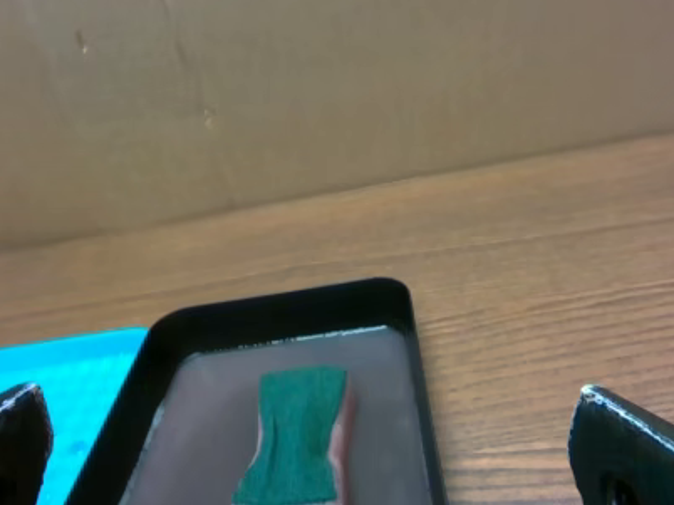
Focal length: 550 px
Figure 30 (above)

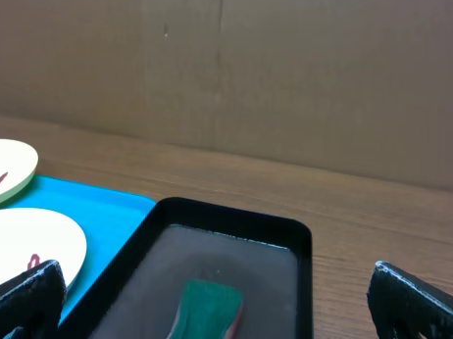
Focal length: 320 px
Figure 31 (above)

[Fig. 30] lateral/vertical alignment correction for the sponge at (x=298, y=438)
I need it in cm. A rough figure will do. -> left 0 centimetres, down 16 centimetres
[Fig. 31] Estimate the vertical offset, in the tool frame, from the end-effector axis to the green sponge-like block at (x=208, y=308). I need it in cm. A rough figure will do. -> down 16 centimetres
